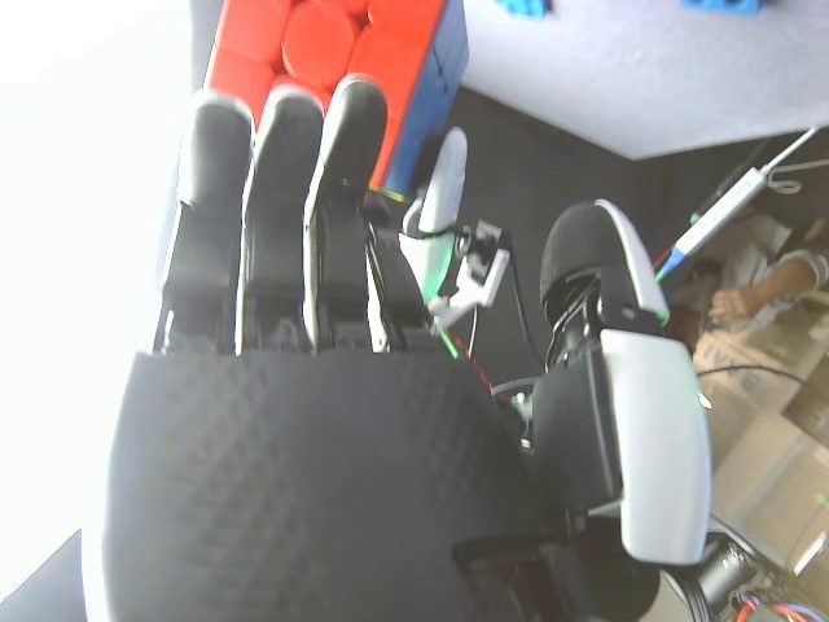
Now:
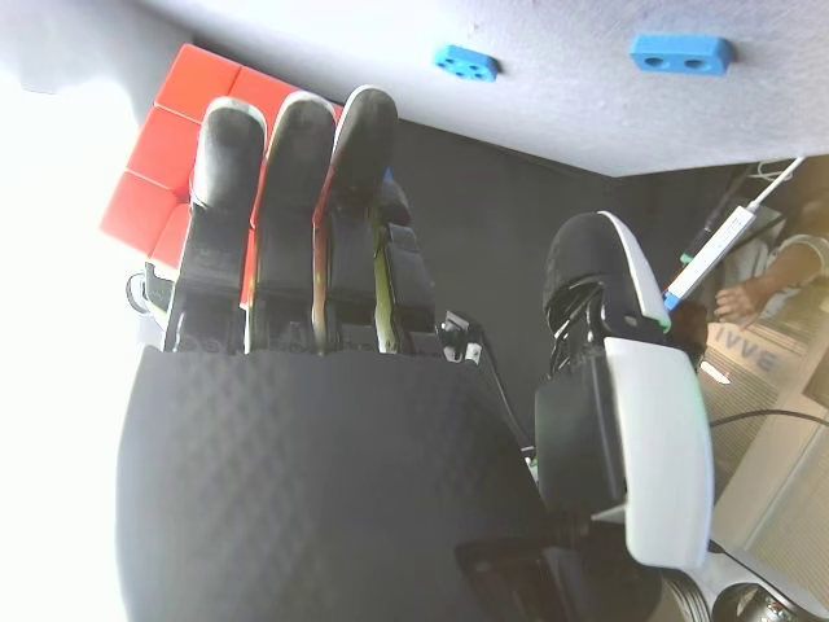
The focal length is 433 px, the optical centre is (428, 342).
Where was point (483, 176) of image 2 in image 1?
[508, 141]
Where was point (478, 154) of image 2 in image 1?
[506, 118]
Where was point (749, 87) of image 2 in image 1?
[777, 36]
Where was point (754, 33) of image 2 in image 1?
out of view
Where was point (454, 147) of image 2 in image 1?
[484, 107]
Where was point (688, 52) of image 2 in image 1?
out of view
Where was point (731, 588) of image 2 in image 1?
hidden
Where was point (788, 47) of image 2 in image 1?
out of view
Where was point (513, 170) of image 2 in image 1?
[538, 138]
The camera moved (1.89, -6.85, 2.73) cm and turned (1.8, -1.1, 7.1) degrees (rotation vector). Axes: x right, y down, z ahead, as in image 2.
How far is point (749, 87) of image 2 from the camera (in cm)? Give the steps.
Match in image 1: (777, 36)
Lens distortion: too large to triangulate
Depth ~ 24.3 cm
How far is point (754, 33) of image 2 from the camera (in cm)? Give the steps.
Match in image 1: out of view, so can't triangulate
Depth ~ 18.2 cm
